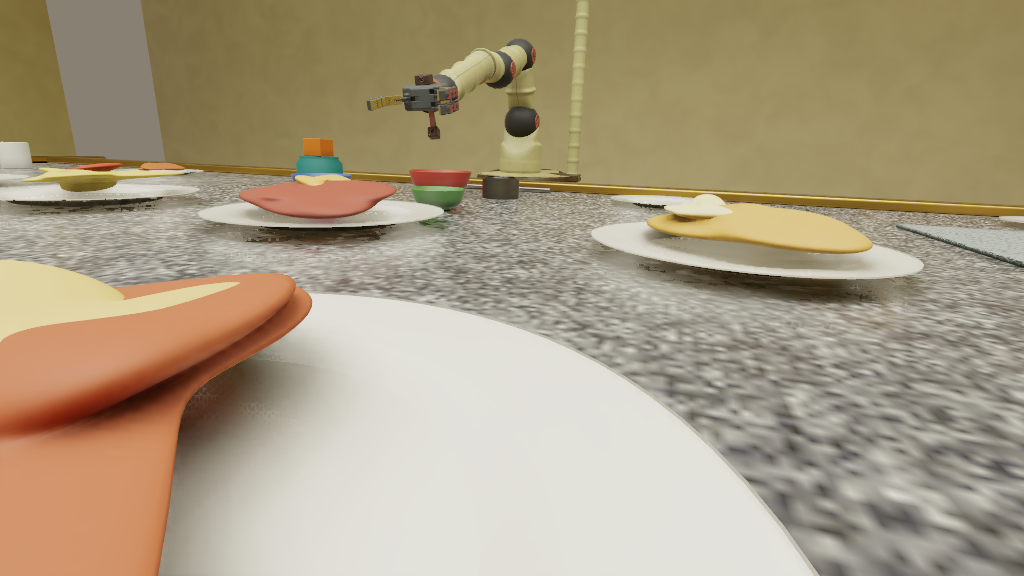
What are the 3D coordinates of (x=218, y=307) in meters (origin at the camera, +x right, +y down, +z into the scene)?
(-0.103, 0.007, 0.171)

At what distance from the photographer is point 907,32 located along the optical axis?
3.987 metres

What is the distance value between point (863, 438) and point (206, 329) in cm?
27.4

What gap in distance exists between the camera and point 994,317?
414mm

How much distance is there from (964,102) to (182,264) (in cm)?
553.1

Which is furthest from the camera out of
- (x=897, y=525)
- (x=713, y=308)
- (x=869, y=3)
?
(x=869, y=3)

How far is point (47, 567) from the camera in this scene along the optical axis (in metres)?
0.084

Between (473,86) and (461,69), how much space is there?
6.4 centimetres

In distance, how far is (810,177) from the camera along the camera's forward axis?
14.595 feet

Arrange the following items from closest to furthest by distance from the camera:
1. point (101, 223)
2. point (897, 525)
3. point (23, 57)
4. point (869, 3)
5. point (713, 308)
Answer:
point (897, 525)
point (713, 308)
point (101, 223)
point (869, 3)
point (23, 57)

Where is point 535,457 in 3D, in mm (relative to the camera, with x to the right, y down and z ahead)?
(8, 59, 170)

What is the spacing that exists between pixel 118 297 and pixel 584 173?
509.2 cm

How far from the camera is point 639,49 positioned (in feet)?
15.174

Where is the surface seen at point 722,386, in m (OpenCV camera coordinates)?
(0.117, 0.055, 0.272)

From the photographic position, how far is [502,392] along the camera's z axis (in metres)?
0.214

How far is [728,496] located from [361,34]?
6286 millimetres

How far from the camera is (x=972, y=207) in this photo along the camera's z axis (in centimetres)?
126.8

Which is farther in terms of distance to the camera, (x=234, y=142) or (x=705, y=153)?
(x=234, y=142)

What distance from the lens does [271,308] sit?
0.180 meters

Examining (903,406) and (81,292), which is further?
(903,406)

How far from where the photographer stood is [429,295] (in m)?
0.423

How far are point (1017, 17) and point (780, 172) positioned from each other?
1.896 metres

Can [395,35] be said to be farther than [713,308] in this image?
Yes
